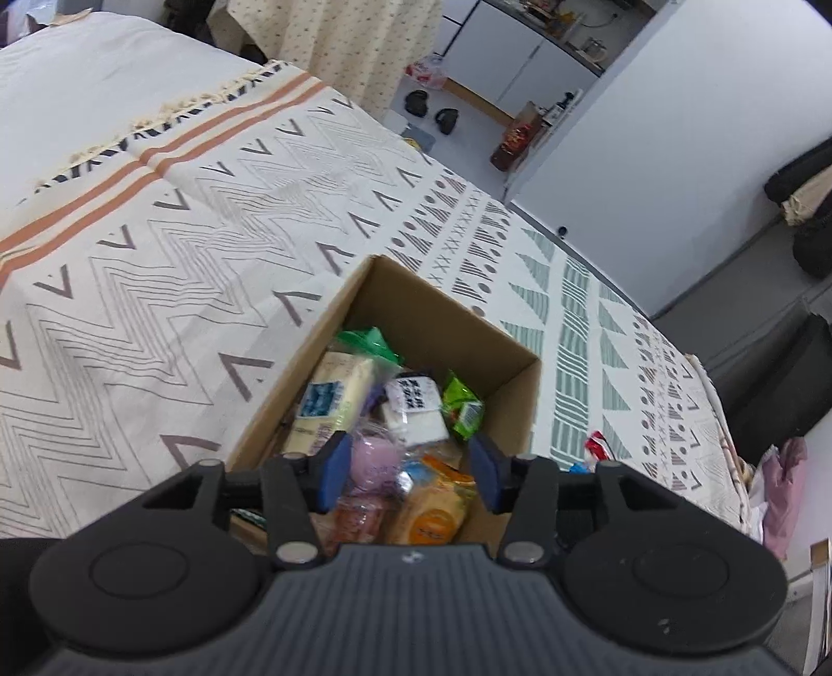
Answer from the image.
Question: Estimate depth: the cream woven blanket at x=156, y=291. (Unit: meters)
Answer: 0.281

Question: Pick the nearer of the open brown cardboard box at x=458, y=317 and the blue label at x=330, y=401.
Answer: blue label

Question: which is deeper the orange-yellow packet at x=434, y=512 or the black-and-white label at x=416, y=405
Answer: black-and-white label

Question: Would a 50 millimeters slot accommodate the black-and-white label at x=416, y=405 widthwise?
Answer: yes

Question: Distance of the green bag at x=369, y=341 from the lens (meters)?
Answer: 0.296

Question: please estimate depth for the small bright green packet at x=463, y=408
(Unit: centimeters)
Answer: 30.3

